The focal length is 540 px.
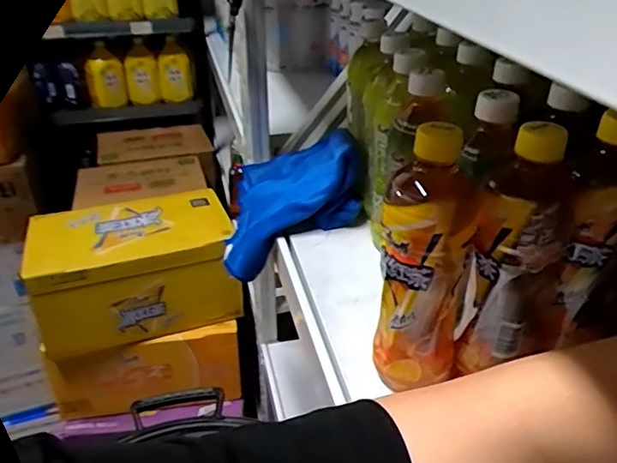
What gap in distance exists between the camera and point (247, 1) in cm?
64.6

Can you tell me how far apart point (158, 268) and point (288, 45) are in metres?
0.554

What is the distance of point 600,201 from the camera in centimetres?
37.6

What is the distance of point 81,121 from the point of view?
153.6cm

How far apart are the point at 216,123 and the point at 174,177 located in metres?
0.420

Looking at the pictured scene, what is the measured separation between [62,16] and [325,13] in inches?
27.59

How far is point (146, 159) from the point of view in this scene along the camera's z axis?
140.3cm

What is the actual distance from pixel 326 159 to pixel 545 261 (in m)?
0.380

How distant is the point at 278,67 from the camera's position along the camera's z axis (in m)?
1.203

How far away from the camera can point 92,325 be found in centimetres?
106.1

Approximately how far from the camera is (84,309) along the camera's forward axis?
1038mm

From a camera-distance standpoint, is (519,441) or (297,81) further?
(297,81)

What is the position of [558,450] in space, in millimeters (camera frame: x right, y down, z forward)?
(101, 88, 219)

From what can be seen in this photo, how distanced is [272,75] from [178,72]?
19.61 inches

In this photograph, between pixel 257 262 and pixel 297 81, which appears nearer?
pixel 257 262

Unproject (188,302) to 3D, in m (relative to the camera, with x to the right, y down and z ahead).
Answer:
(-0.247, 0.145, 1.114)

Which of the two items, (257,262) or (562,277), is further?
(257,262)

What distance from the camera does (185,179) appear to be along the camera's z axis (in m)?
1.374

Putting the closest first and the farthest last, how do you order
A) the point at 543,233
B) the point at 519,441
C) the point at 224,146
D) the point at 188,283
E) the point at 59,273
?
the point at 519,441 < the point at 543,233 < the point at 59,273 < the point at 188,283 < the point at 224,146

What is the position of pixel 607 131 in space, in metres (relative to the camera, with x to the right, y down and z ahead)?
(0.209, -0.070, 0.380)

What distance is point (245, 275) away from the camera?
674 mm

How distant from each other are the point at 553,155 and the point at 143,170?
1151 mm

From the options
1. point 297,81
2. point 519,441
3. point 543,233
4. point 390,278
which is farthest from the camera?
point 297,81
